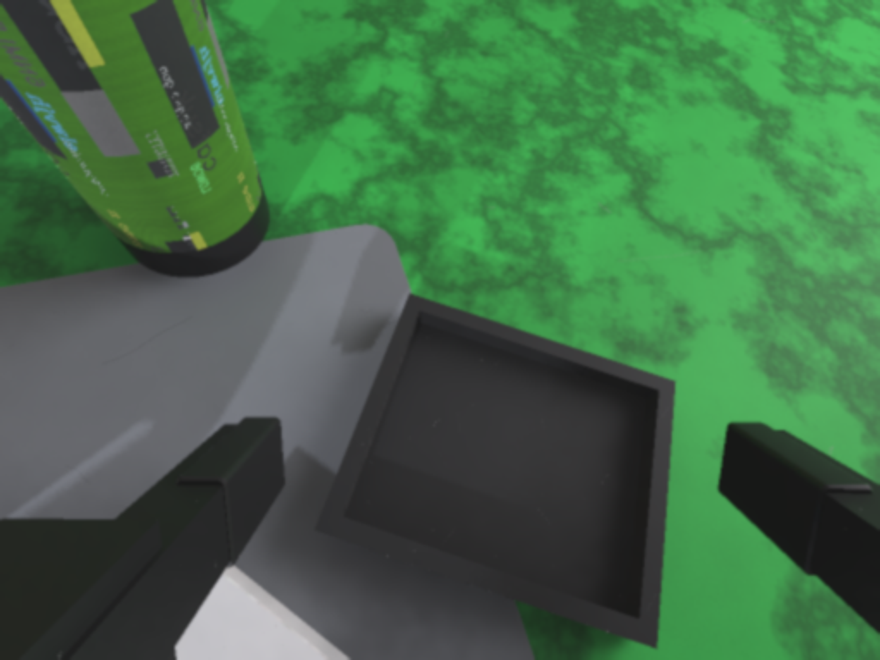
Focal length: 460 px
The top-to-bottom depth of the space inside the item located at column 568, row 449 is 0.8 cm.
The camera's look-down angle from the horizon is 63°.
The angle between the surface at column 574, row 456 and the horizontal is 0°.
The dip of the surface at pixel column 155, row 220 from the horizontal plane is 90°.
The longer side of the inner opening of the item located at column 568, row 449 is 8.2 cm.
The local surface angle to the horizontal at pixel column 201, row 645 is 0°.
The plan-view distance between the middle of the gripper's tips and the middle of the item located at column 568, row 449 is 1.2 cm.
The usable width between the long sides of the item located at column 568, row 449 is 6.6 cm.
